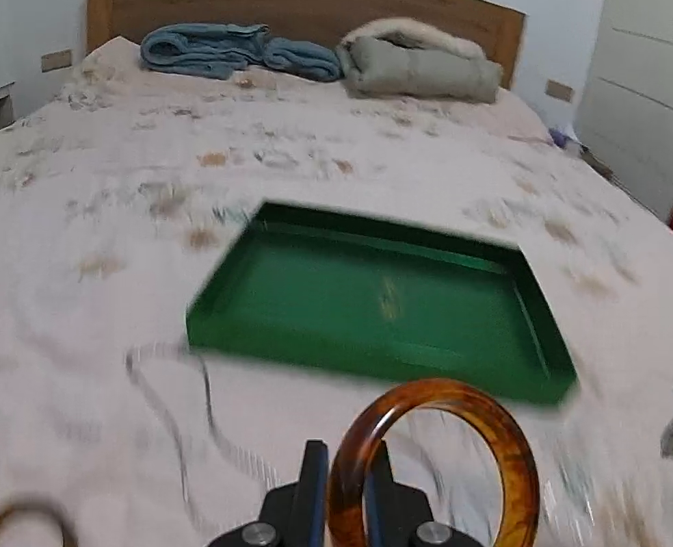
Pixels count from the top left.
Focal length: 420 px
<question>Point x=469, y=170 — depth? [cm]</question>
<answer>77.3</answer>
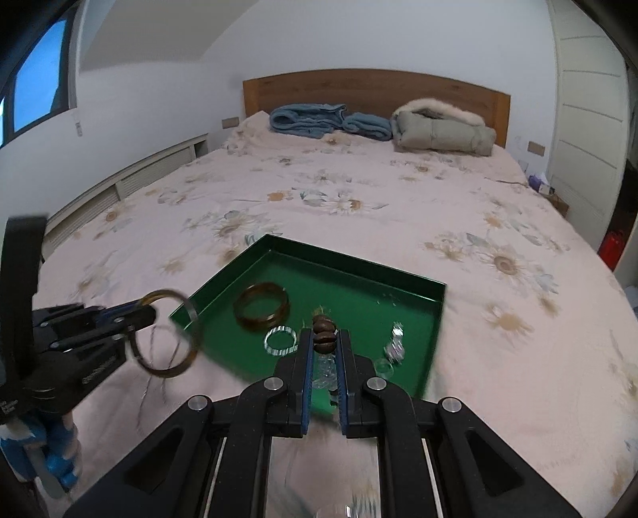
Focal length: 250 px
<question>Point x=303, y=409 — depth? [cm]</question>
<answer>7.1</answer>
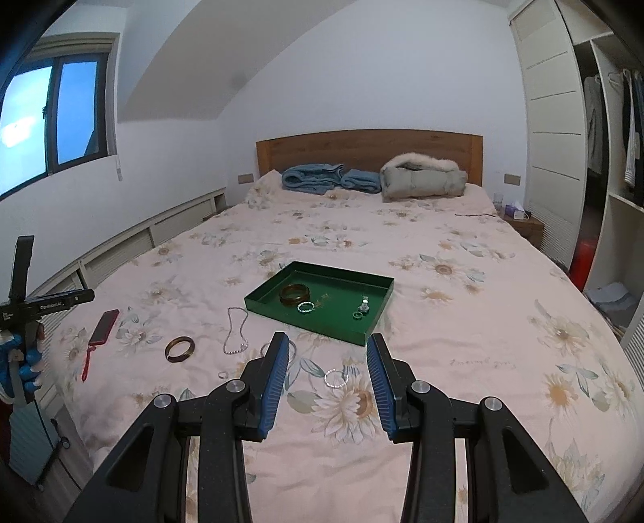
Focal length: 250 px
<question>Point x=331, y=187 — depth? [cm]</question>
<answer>163.8</answer>
